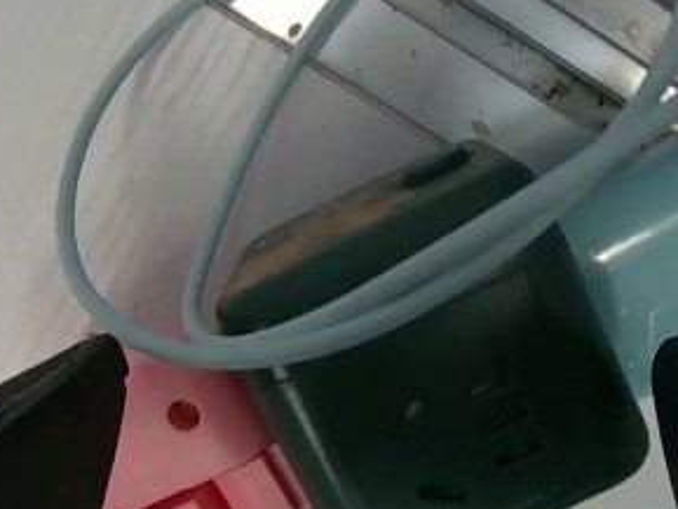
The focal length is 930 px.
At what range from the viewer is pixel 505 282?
0.447ft

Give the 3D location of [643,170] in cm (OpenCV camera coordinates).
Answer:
(5.2, -1.5, 15.6)

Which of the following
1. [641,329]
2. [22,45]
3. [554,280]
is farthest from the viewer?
[22,45]

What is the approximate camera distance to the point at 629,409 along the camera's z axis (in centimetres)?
14.1

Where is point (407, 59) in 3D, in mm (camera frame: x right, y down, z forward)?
(15, -42, 197)

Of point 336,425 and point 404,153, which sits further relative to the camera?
point 404,153

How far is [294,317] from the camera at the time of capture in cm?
14.2

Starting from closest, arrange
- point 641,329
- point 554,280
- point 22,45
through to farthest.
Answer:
point 554,280
point 641,329
point 22,45

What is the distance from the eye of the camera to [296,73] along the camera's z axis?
19.2 cm

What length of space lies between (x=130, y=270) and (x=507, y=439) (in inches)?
3.72

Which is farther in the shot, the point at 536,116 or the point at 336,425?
the point at 536,116

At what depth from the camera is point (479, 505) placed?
0.145 metres

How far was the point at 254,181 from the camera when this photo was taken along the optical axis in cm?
19.6

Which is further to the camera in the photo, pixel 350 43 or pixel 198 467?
pixel 350 43

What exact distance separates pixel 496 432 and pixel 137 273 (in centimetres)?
9.2

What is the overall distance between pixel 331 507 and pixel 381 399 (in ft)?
0.071

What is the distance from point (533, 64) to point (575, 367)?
3.52 inches

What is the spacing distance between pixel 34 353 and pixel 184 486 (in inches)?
2.22

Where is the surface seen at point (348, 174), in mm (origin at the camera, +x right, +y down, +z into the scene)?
(2, -17, 195)

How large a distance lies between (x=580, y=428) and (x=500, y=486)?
1.6 cm

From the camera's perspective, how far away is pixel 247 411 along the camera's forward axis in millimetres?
164

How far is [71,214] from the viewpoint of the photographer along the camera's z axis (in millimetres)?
197

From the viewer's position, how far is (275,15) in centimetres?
19.3
